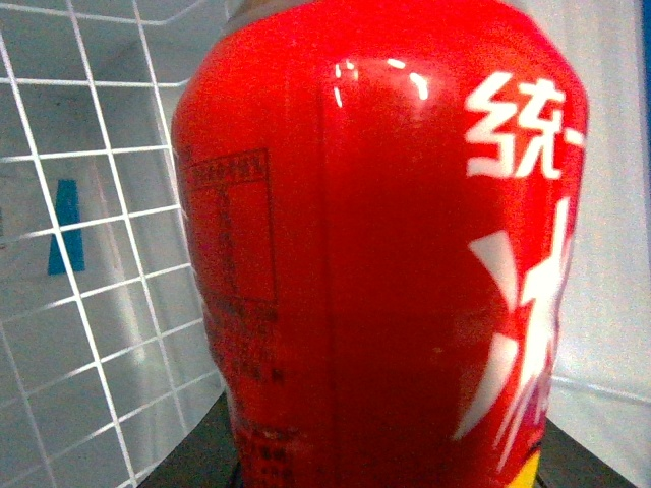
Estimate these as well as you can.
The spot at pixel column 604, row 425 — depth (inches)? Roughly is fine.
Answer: That's 13 inches.
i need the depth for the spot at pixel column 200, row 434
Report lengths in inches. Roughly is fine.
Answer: That's 3 inches.
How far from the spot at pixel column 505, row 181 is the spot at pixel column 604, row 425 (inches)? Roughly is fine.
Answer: Roughly 14 inches in a straight line.
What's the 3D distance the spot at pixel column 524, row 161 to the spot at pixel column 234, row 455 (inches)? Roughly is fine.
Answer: Straight line: 3 inches.
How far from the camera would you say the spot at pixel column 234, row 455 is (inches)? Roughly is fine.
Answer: Maybe 3 inches.
